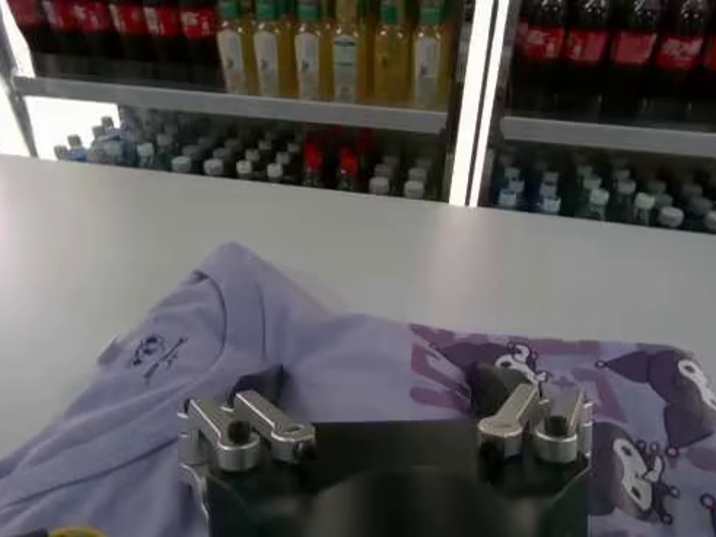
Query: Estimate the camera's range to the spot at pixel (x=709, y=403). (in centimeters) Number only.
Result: 20
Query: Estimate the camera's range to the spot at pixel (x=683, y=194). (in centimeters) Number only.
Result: 97
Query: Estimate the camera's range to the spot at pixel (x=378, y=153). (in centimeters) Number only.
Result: 110
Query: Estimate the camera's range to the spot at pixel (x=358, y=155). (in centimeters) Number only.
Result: 101
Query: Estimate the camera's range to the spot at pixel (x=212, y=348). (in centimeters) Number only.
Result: 24
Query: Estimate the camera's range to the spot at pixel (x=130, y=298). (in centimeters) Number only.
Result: 29
